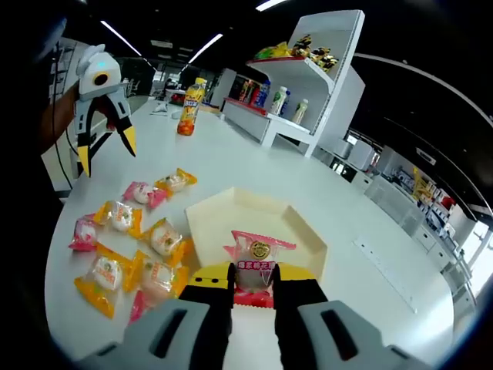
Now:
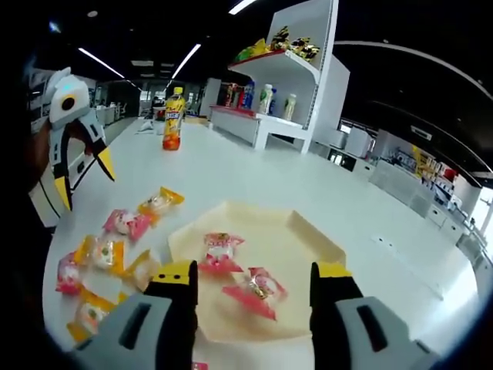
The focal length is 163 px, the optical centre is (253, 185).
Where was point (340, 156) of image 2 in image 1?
[342, 166]
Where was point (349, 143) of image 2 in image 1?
[352, 154]
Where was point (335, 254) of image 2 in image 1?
[318, 246]
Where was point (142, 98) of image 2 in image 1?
[155, 78]
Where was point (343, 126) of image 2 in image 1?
[350, 137]
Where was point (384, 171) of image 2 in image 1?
[381, 187]
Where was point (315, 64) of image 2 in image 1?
[331, 74]
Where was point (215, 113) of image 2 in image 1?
[228, 106]
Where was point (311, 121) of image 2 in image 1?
[319, 128]
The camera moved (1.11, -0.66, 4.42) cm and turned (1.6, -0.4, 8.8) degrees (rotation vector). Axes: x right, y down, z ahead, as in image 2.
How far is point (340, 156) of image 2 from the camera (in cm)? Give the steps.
Same point in image 1: (342, 166)
Lens distortion: too large to triangulate
Estimated depth ~ 250.6 cm
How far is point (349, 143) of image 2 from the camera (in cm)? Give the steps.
Same point in image 1: (352, 154)
Lens distortion: too large to triangulate
Estimated depth ~ 199.4 cm
